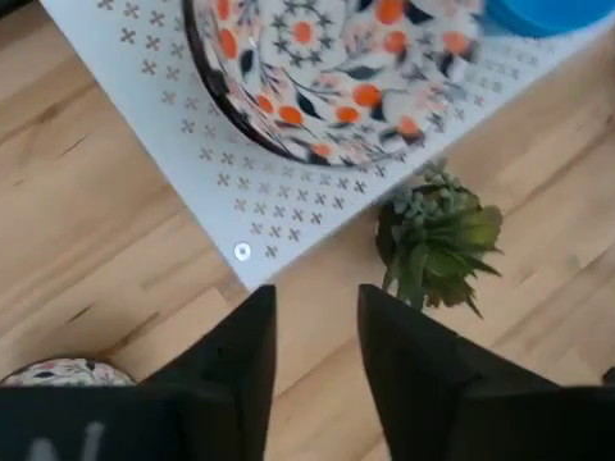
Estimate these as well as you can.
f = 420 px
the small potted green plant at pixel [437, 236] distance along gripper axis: 0.22 m
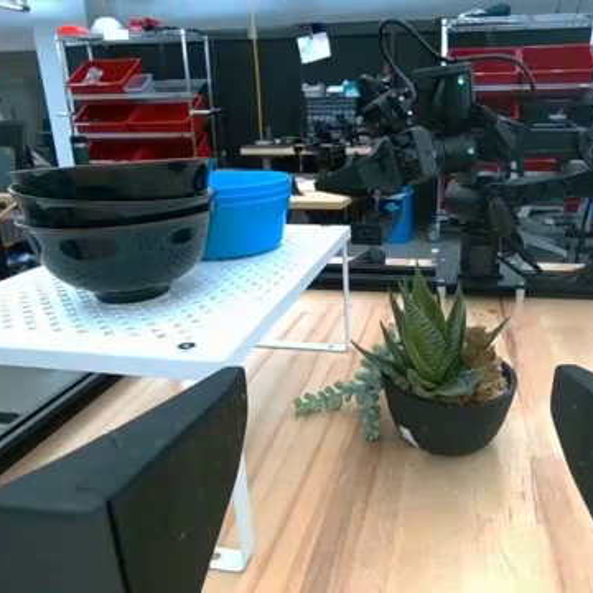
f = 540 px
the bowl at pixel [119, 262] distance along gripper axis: 0.20 m
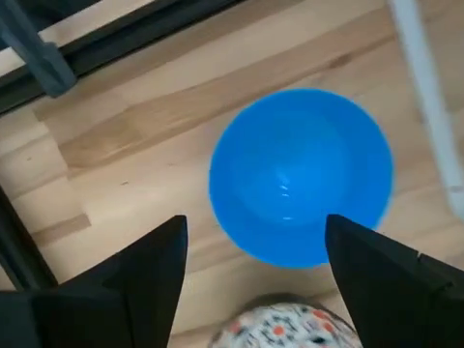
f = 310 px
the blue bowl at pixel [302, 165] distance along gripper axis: 0.13 m
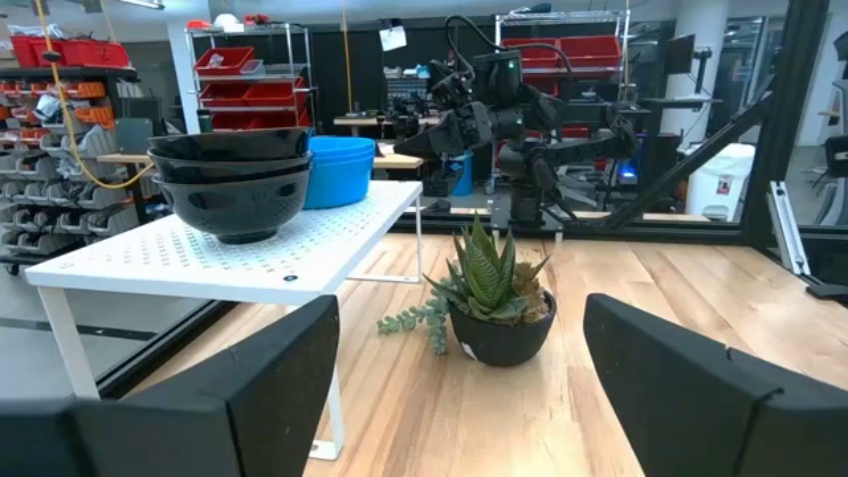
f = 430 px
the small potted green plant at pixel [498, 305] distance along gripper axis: 0.24 m
